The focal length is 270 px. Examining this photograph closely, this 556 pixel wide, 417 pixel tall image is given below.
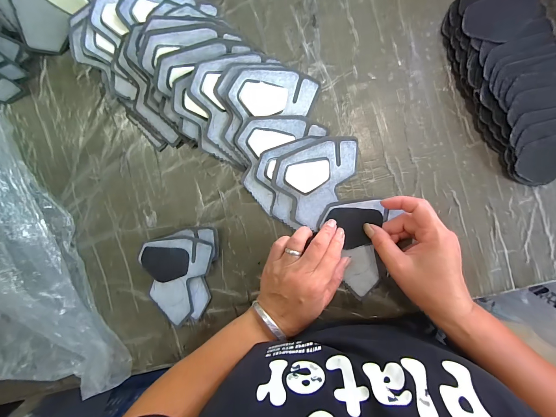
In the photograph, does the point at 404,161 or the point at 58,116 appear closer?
the point at 404,161

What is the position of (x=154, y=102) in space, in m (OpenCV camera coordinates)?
(-0.145, -0.125, 0.313)

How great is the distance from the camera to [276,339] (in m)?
0.30

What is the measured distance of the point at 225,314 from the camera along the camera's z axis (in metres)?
0.37

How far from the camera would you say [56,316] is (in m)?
0.35

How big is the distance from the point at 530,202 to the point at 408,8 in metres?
0.27

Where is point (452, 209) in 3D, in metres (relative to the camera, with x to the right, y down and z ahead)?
(0.214, 0.002, 0.325)

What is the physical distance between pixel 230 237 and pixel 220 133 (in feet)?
0.44

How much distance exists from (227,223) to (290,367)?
0.19 m

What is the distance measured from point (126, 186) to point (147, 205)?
0.04m

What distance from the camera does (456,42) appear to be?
0.965ft

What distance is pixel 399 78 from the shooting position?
315 millimetres

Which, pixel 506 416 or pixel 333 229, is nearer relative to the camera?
pixel 506 416

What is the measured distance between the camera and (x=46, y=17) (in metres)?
0.33

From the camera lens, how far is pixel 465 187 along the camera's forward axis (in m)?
0.32

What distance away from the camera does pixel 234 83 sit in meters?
0.29

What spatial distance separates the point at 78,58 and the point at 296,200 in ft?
1.02

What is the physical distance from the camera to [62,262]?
1.195 ft

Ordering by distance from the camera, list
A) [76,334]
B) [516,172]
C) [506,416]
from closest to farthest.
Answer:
[506,416] → [516,172] → [76,334]

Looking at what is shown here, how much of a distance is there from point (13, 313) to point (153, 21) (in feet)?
1.37

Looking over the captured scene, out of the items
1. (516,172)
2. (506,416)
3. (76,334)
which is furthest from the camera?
(76,334)

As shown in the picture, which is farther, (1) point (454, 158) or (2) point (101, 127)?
(2) point (101, 127)

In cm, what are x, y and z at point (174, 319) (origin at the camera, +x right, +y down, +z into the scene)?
(-14.2, 15.3, 36.5)
